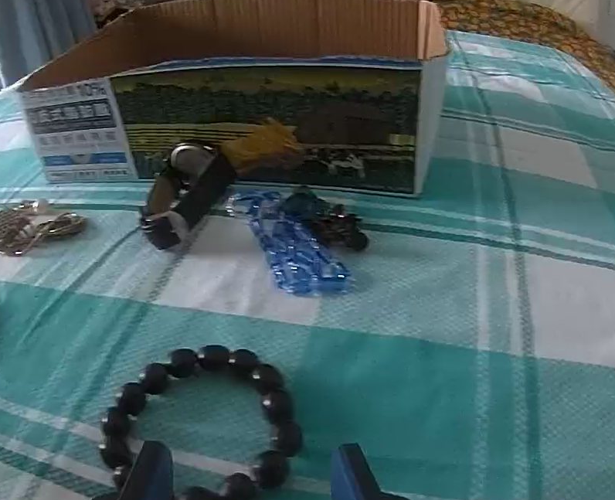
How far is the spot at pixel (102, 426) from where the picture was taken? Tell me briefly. About 157 mm.
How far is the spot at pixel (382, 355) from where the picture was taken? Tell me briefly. Maybe 190 mm.
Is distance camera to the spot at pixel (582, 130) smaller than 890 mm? Yes
